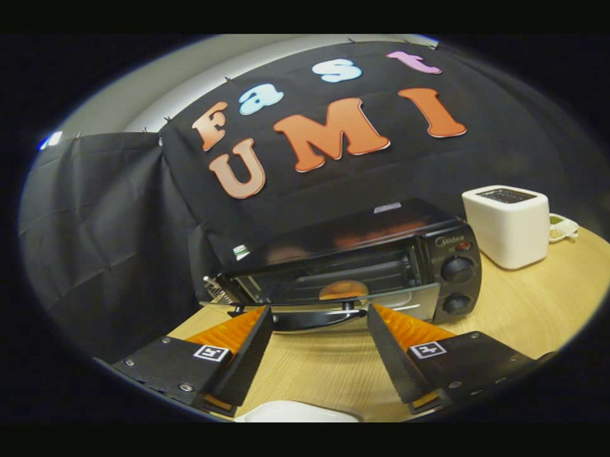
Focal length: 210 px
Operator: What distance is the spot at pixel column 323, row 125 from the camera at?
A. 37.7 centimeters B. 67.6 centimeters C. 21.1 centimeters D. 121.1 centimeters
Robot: B. 67.6 centimeters
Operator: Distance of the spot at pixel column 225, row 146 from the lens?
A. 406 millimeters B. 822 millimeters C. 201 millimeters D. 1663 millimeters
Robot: B. 822 millimeters
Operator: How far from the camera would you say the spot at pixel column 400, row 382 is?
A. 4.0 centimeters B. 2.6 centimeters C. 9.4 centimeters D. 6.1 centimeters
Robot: D. 6.1 centimeters
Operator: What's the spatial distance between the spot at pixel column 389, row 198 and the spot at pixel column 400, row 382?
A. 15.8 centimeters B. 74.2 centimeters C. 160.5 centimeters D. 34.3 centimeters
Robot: B. 74.2 centimeters
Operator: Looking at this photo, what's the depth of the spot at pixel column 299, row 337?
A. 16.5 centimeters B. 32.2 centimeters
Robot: B. 32.2 centimeters
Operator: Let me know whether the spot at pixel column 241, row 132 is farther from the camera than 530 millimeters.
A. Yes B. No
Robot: A. Yes
